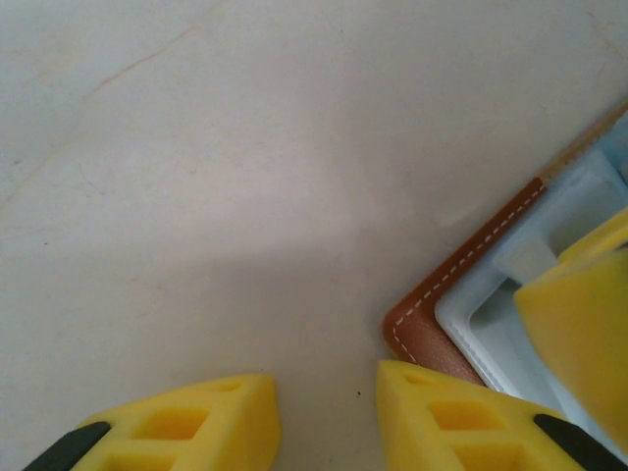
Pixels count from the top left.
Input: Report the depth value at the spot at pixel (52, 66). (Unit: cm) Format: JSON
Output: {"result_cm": 8.0}
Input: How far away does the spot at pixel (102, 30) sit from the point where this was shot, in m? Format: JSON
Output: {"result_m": 0.081}
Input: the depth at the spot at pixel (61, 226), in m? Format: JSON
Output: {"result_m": 0.080}
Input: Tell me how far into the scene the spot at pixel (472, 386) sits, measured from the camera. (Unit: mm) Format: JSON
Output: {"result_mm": 74}
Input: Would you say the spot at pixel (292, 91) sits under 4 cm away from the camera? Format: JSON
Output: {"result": false}
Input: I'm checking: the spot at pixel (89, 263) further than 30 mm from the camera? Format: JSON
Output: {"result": true}
